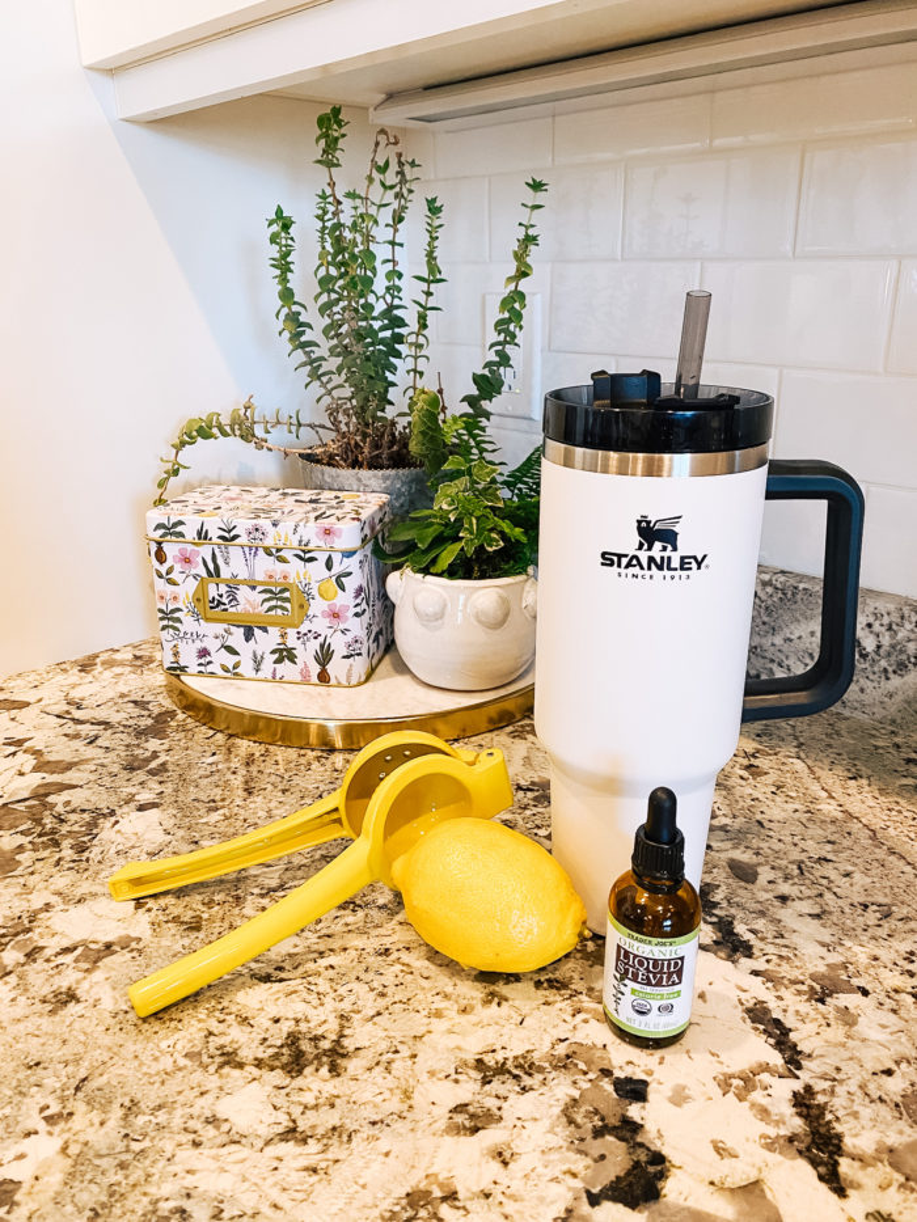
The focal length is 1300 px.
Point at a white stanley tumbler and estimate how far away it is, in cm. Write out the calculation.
Pixel: (664, 607)
Endpoints: (601, 929), (696, 387)
Size in the image = sqrt((696 - 601)^2 + (929 - 387)^2) = 550 px
Physical size ≈ 23.7 cm
Depth = focal length * physical size / size in the image = 1300 * 23.7 / 550 = 56.0 cm
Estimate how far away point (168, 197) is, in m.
0.95
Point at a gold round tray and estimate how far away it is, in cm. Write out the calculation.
Pixel: (346, 706)
Endpoints: (173, 701), (529, 706)
Size in the image = sqrt((529 - 173)^2 + (706 - 701)^2) = 356 px
Physical size ≈ 23.0 cm
Depth = focal length * physical size / size in the image = 1300 * 23.0 / 356 = 84.0 cm
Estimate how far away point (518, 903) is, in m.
0.58
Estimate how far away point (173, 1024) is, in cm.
57.1
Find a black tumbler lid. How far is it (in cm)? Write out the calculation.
Pixel: (656, 417)
Endpoints: (546, 411), (772, 422)
Size in the image = sqrt((772 - 546)^2 + (422 - 411)^2) = 226 px
Physical size ≈ 9.2 cm
Depth = focal length * physical size / size in the image = 1300 * 9.2 / 226 = 52.9 cm
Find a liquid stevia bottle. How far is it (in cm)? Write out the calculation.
Pixel: (653, 934)
Endpoints: (645, 1047), (660, 787)
Size in the image = sqrt((660 - 645)^2 + (1047 - 787)^2) = 260 px
Physical size ≈ 10.8 cm
Depth = focal length * physical size / size in the image = 1300 * 10.8 / 260 = 54.0 cm
